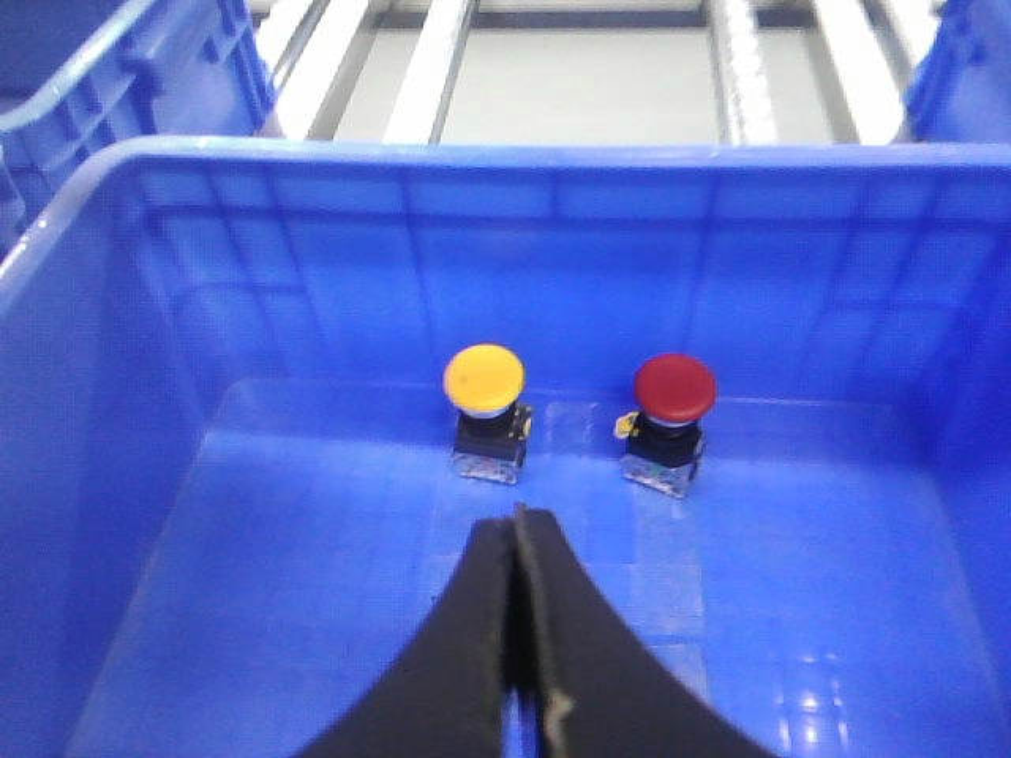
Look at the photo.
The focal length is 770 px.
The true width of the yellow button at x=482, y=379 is 0.036 metres.
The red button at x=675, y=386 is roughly 0.036 metres across.
